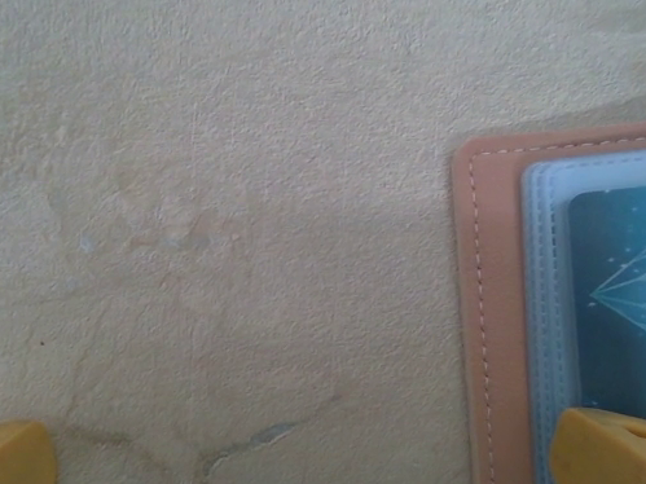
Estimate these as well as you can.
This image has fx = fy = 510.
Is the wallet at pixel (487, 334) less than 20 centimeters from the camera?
yep
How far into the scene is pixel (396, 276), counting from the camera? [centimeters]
9.9
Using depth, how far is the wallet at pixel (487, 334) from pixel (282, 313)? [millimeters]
40
